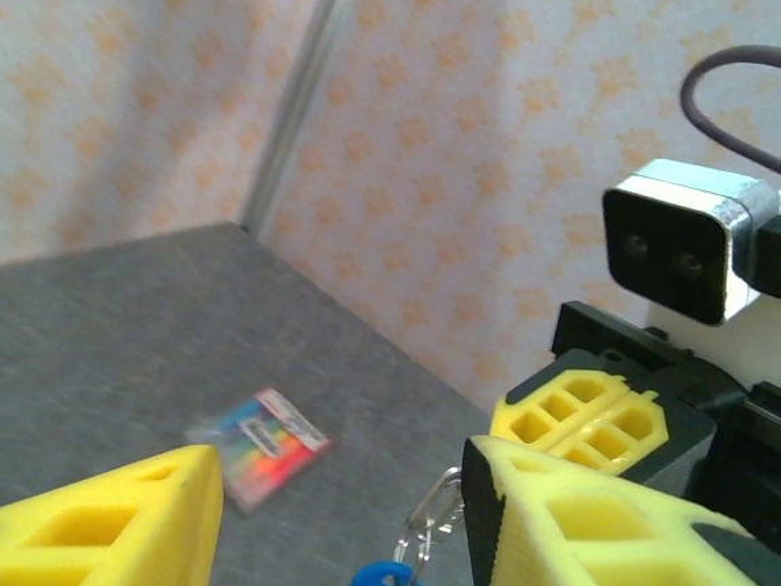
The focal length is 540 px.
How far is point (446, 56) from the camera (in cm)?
75.7
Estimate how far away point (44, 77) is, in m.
0.548
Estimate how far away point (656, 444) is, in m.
0.152
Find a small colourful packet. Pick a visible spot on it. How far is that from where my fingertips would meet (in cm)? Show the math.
Where the fingertips would meet: pixel (347, 464), depth ≈ 9.4 cm
Small colourful packet: pixel (267, 441), depth ≈ 53.8 cm
Forward = object depth − fingertip depth = 53.8 − 9.4 = 44.4 cm
Right of the fingertips ≈ -7.5 cm
Down from the fingertips ≈ 14.1 cm
Distance = √(forward² + right² + down²) = √(44.4² + (-7.5)² + 14.1²) = 47.2 cm
